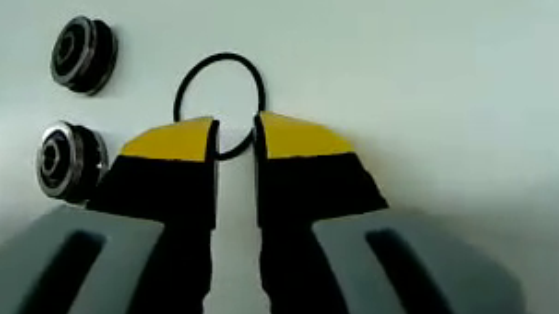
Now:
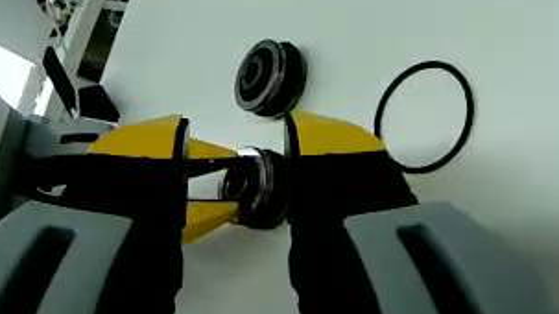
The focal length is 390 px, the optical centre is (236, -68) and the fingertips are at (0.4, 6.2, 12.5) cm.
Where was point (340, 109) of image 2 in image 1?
[146, 92]
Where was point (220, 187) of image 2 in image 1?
[39, 161]
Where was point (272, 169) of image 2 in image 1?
[83, 145]
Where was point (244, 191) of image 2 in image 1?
[56, 166]
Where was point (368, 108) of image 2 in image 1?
[169, 92]
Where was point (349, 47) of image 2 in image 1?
[157, 30]
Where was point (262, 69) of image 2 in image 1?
[75, 44]
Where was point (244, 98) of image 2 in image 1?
[58, 73]
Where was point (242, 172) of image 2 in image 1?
[55, 147]
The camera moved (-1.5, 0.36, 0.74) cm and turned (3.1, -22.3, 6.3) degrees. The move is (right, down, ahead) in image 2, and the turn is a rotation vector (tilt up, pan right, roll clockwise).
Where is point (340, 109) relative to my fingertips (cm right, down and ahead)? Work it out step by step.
Match in image 1: (146, 92)
Lens distortion: too large to triangulate
Depth ≈ 15.9 cm
Right of the camera ≈ 4.7 cm
Down from the camera ≈ 8.0 cm
Offset = (right, down, depth) - fingertips = (4.7, 8.0, 15.9) - (0.4, 6.2, 12.5) = (4.3, 1.8, 3.4) cm
Between the fingers? no
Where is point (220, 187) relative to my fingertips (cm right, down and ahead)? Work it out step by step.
Match in image 1: (39, 161)
Lens distortion: too large to triangulate
Depth ≈ 16.9 cm
Right of the camera ≈ -0.8 cm
Down from the camera ≈ 13.0 cm
Offset = (right, down, depth) - fingertips = (-0.8, 13.0, 16.9) - (0.4, 6.2, 12.5) = (-1.2, 6.8, 4.4) cm
Between the fingers? no
